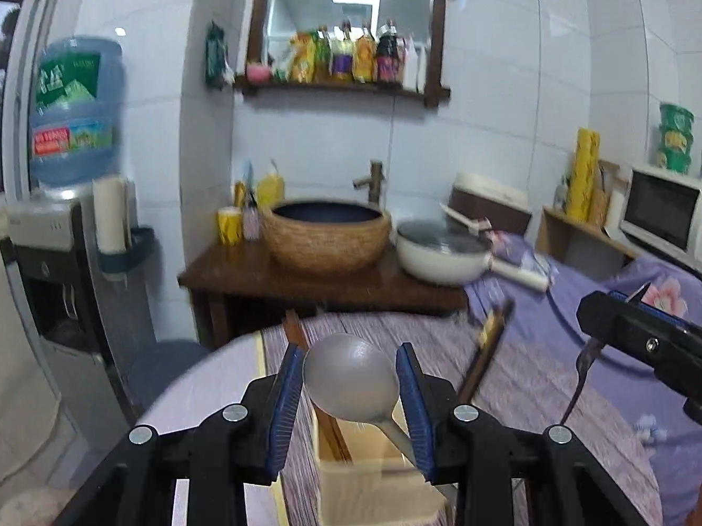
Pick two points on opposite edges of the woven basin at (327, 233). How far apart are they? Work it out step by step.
Actual span: about 36.0 cm
Edge pixels: (261, 237), (388, 237)
Span in the image = 388 - 261 = 127 px
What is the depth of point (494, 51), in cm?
97.1
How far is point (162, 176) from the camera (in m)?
0.772
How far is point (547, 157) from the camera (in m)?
1.132
